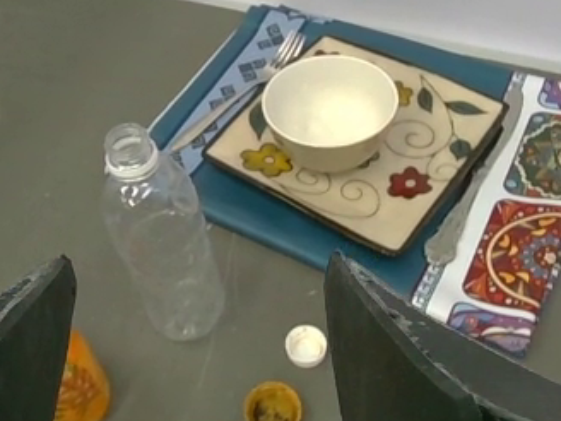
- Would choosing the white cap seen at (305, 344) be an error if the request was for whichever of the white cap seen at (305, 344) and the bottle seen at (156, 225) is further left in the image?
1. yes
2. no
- 1
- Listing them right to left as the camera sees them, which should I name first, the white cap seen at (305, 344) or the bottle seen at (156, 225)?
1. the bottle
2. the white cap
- 2
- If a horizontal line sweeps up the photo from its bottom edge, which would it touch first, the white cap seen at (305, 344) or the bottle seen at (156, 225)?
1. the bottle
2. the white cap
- 2
